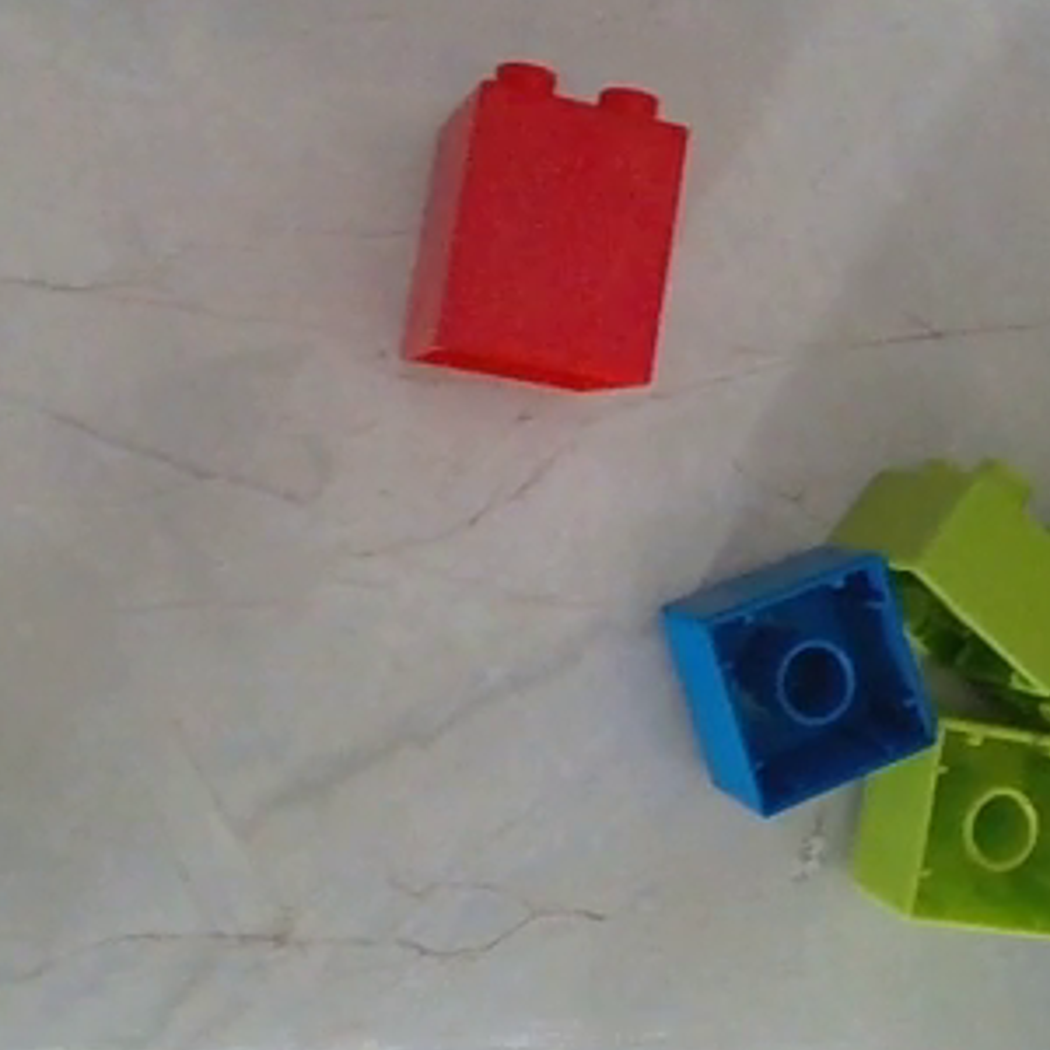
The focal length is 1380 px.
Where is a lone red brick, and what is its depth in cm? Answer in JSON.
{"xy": [547, 229], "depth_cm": 19.3}
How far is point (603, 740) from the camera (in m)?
0.22
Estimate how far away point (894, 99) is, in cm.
24.3
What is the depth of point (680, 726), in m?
0.23
